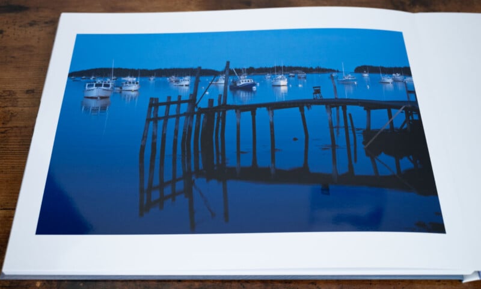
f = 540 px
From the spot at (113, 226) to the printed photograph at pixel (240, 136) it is 11 cm.
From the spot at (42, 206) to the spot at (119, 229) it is 6 cm.
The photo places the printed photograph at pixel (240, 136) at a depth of 41 cm.
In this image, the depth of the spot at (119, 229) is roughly 38 cm.
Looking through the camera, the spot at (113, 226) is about 38 cm away.
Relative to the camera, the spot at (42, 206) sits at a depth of 39 cm.
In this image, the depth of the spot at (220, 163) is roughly 40 cm.
